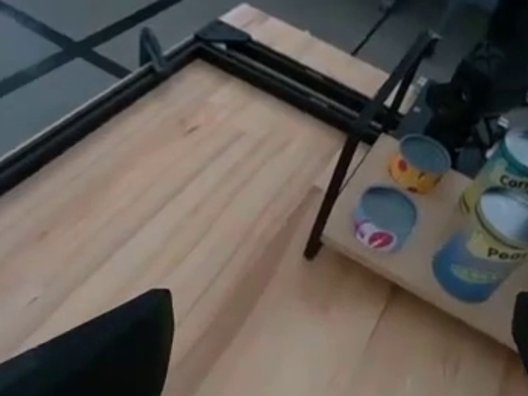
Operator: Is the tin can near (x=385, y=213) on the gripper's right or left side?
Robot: right
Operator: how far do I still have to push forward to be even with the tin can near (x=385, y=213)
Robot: around 37.0cm
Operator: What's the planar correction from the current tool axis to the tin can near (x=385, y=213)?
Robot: right 6.4cm, down 9.4cm
